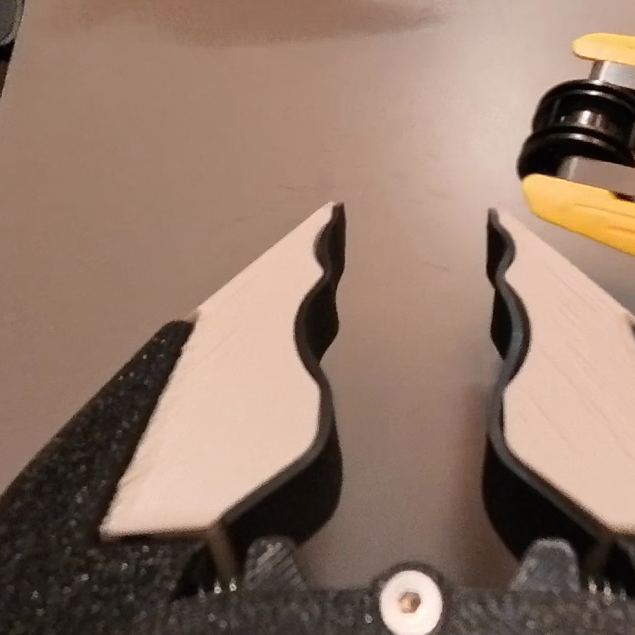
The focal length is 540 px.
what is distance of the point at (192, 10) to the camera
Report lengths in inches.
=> Roughly 11.0 in.
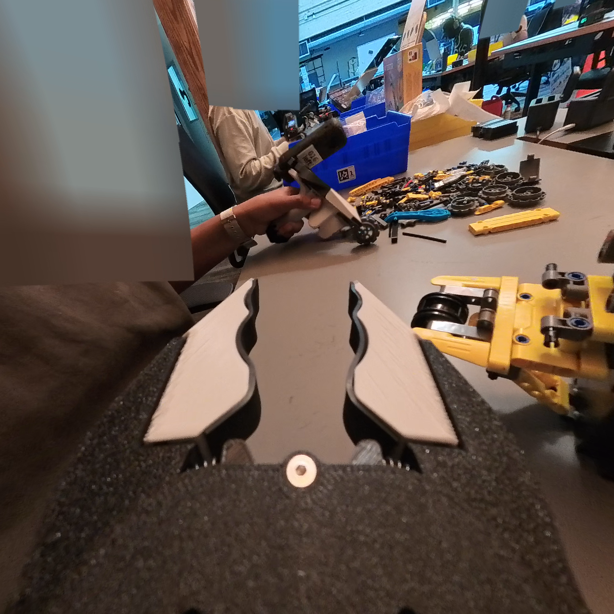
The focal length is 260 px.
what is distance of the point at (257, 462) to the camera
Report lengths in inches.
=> Roughly 7.4 in.
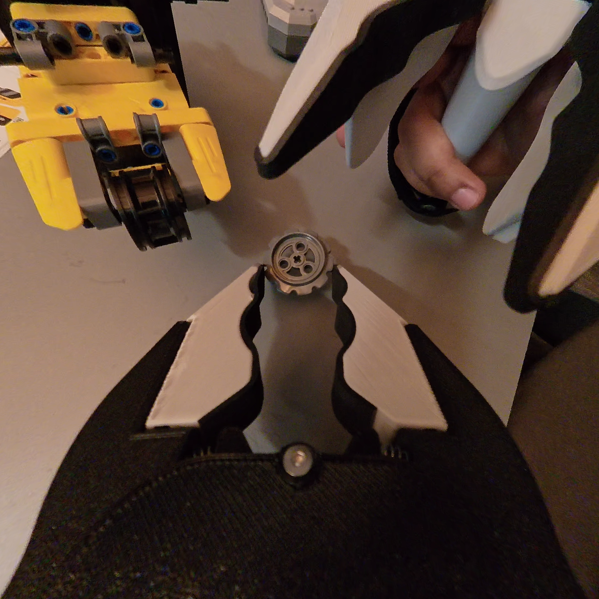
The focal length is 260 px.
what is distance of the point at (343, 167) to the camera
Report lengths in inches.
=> Roughly 8.2 in.
